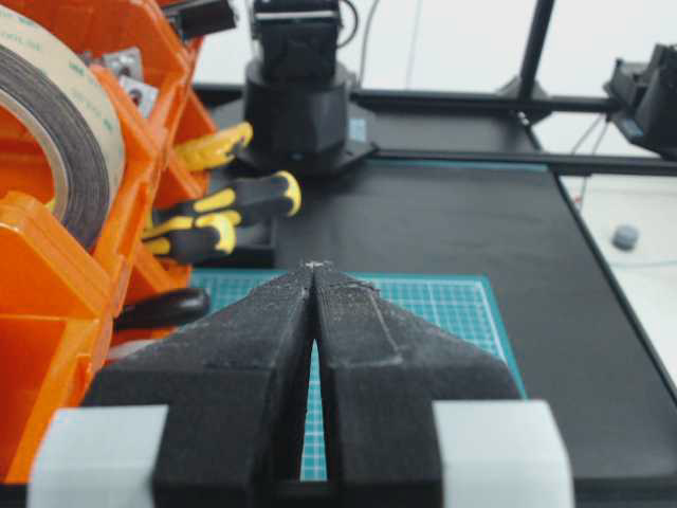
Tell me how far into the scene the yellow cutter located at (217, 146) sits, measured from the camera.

476 mm.

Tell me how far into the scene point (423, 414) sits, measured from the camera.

70 mm.

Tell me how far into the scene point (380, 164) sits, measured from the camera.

802 mm.

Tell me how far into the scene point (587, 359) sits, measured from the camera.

570 mm.

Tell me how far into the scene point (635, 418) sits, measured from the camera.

523 mm.

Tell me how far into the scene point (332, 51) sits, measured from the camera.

702 mm.

